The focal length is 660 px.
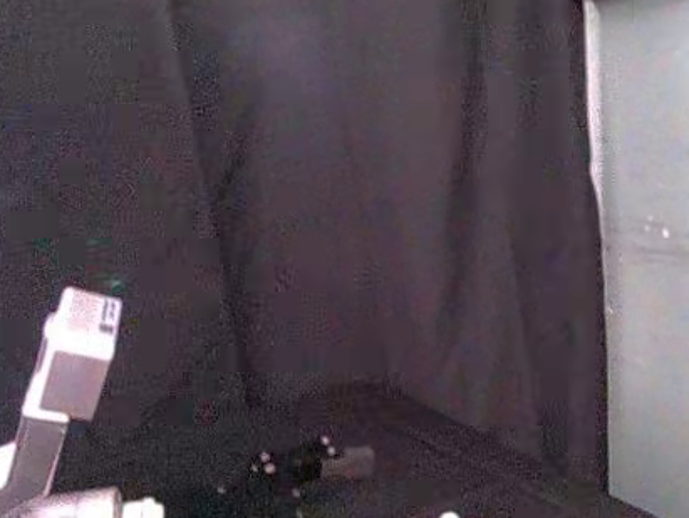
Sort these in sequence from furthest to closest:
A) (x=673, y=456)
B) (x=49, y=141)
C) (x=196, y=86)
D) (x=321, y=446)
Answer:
(x=673, y=456) > (x=196, y=86) > (x=49, y=141) > (x=321, y=446)

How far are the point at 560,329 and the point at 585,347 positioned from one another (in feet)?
0.137

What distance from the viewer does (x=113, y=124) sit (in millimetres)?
738

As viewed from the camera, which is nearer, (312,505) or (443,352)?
(312,505)

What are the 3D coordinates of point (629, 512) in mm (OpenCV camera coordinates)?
(234, 209, 513)

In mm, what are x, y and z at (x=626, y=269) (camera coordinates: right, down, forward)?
(376, 13, 852)

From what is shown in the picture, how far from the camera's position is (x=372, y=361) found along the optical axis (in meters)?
0.908

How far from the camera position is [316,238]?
852 millimetres

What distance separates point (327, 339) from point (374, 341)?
0.067m

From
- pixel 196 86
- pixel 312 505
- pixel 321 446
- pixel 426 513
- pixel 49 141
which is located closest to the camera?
pixel 321 446

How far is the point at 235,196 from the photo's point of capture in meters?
0.814

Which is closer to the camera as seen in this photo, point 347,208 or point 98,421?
point 98,421

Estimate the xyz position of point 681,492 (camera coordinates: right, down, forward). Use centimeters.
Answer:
(45.0, 31.2, 82.7)

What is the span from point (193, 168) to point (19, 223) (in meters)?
0.189

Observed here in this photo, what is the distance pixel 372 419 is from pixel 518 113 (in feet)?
1.420

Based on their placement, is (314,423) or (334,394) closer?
(314,423)

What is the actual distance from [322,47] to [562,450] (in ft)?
2.068

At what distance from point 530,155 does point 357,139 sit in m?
0.228

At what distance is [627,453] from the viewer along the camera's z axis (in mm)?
896

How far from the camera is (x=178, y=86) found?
756mm

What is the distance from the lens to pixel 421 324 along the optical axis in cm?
90.0

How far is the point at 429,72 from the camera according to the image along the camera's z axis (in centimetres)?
83.4

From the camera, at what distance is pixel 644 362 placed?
0.850 m
